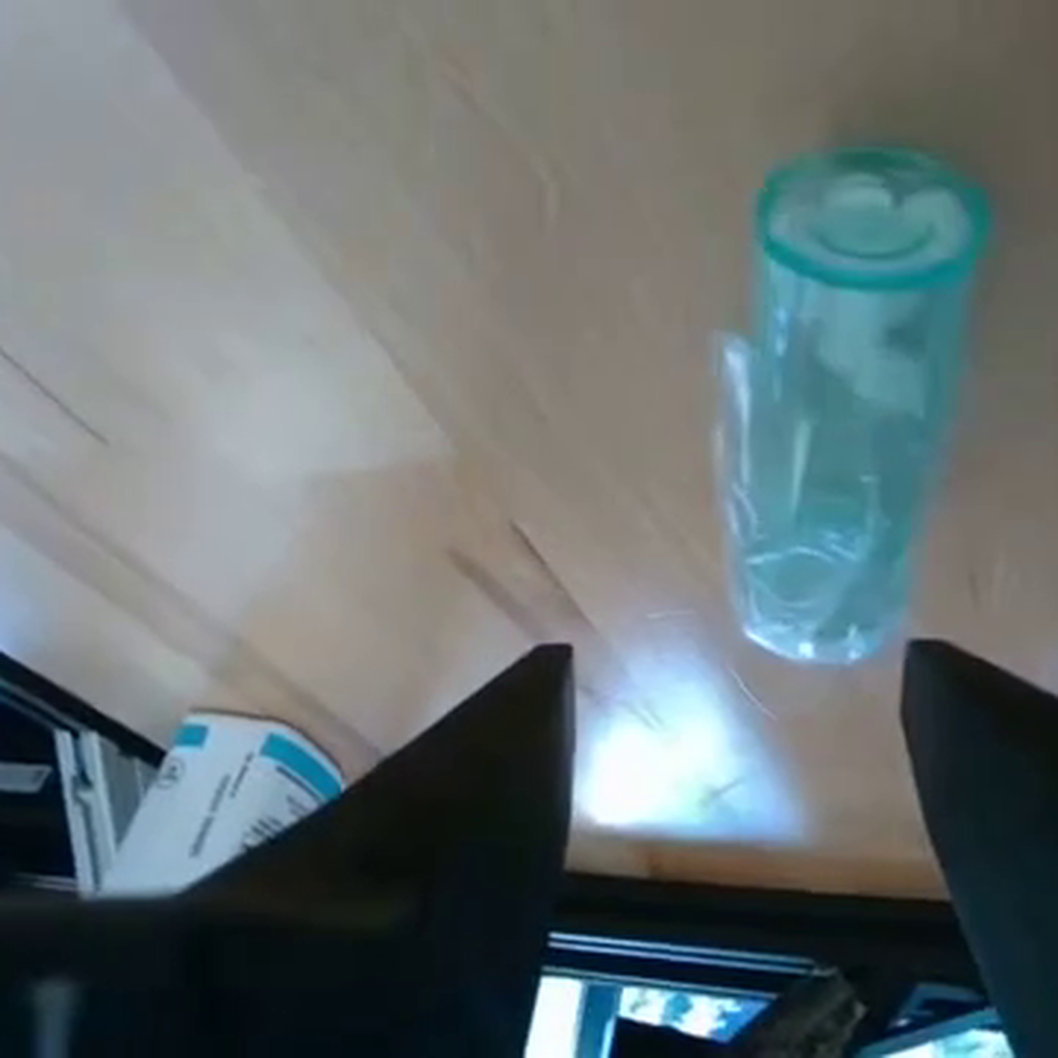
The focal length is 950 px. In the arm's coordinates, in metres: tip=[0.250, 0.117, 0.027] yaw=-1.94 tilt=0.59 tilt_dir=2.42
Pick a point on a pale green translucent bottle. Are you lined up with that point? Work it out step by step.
Pale green translucent bottle: at (836, 383)
Spot straight below the gripper: (801, 498)
Error right in the picture ≈ 0.002 m
Error up in the picture ≈ 0.022 m
Picture right, in the arm's axes = (cos(yaw), sin(yaw)) = (cos(-1.94), sin(-1.94)) = (-0.361, -0.933)
Picture up, in the arm's axes = (-sin(yaw), cos(yaw)) = (0.933, -0.361)
Move = error right · picture right + error up · picture up = 0.002 · (-0.361, -0.933) + 0.022 · (0.933, -0.361) = (0.020, -0.010) m
Goal = tip + move = (0.250, 0.117) + (0.020, -0.010) = (0.270, 0.107) m
Length of the move = √(0.020² + (-0.010)²) = 0.022 m
Lined up (within 0.02 m)? 0.022 ≥ 0.02, so no
